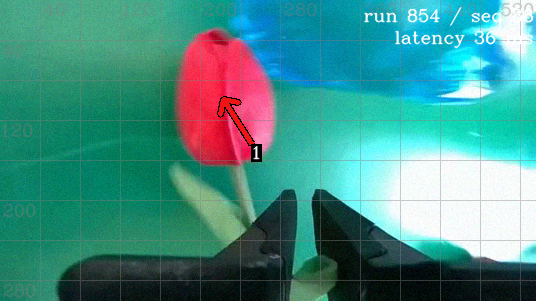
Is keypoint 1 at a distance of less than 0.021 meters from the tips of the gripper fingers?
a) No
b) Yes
a) No
